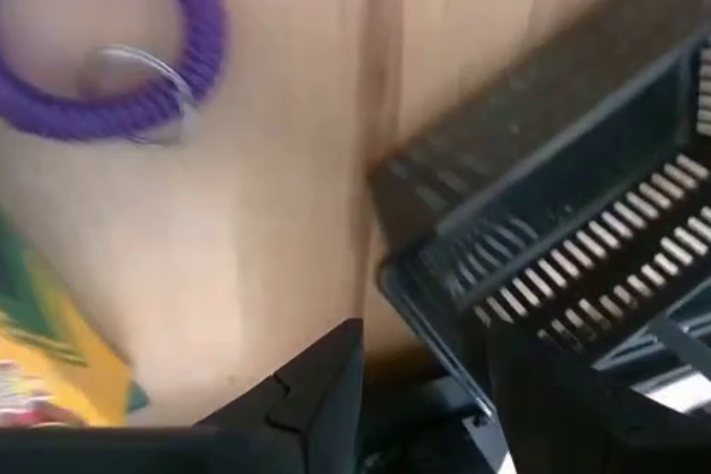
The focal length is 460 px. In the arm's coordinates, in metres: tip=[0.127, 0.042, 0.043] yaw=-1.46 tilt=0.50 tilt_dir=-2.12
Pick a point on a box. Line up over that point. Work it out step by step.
Box: pixel (13, 354)
Spot straight below the gripper: (353, 212)
Gap right in the image ≈ -0.091 m
Gap up in the image ≈ 0.001 m
Image right, in the arm's axes = (cos(yaw), sin(yaw)) = (cos(-1.46), sin(-1.46)) = (0.111, -0.994)
Image up, in the arm's axes = (-sin(yaw), cos(yaw)) = (0.994, 0.111)
Move = gap right × image right + gap up × image up = -0.091 × (0.111, -0.994) + 0.001 × (0.994, 0.111) = (-0.009, 0.091) m
Goal = tip + move = (0.127, 0.042) + (-0.009, 0.091) = (0.118, 0.133) m
Length of the move = √((-0.009)² + 0.091²) = 0.091 m
Lined up already (within 0.02 m)? 0.091 ≥ 0.02, so no
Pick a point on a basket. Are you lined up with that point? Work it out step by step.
Basket: pixel (609, 243)
Spot straight below the gripper: (353, 212)
Gap right in the image ≈ 0.098 m
Gap up in the image ≈ -0.024 m
Image right, in the arm's axes = (cos(yaw), sin(yaw)) = (cos(-1.46), sin(-1.46)) = (0.111, -0.994)
Image up, in the arm's axes = (-sin(yaw), cos(yaw)) = (0.994, 0.111)
Move = gap right × image right + gap up × image up = 0.098 × (0.111, -0.994) + (-0.024) × (0.994, 0.111) = (-0.013, -0.100) m
Goal = tip + move = (0.127, 0.042) + (-0.013, -0.100) = (0.114, -0.058) m
Length of the move = √((-0.013)² + (-0.100)²) = 0.101 m
Lined up (within 0.02 m)? 0.101 ≥ 0.02, so no
